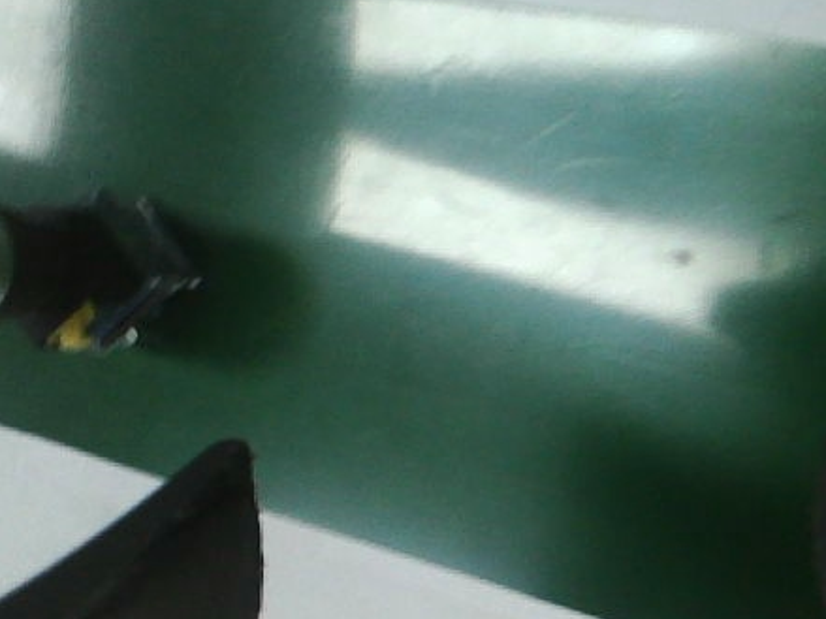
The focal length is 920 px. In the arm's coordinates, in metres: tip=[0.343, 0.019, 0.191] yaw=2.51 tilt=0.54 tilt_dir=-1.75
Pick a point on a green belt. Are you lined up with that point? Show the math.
Green belt: at (559, 298)
Where the gripper would land: (668, 440)
Gap right in the image ≈ -0.025 m
Gap up in the image ≈ 0.035 m
Image right, in the arm's axes = (cos(yaw), sin(yaw)) = (cos(2.51), sin(2.51)) = (-0.807, 0.590)
Image up, in the arm's axes = (-sin(yaw), cos(yaw)) = (-0.590, -0.807)
Move = gap right × image right + gap up × image up = -0.025 × (-0.807, 0.590) + 0.035 × (-0.590, -0.807) = (0.000, -0.043) m
Target = tip + move = (0.343, 0.019) + (0.000, -0.043) = (0.343, -0.024) m
Distance to move = √(0.000² + (-0.043)²) = 0.043 m
Lined up (within 0.02 m)? 0.043 ≥ 0.02, so no
